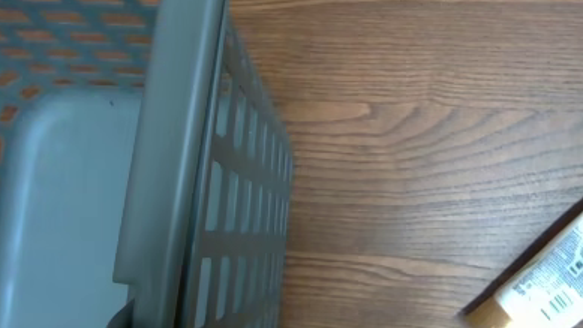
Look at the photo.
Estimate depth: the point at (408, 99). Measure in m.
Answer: The distance between the lens and the point at (408, 99) is 0.385 m.
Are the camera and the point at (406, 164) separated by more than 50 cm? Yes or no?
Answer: No
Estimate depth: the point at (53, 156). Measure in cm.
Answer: In this image, the depth of the point at (53, 156) is roughly 42.1 cm.
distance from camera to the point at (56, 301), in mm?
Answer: The point at (56, 301) lies at roughly 398 mm from the camera.
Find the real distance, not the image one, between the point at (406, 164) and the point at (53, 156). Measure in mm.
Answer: A straight line from the point at (406, 164) to the point at (53, 156) would be 283 mm long.
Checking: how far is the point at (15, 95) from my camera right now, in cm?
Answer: The point at (15, 95) is at a depth of 41.0 cm.
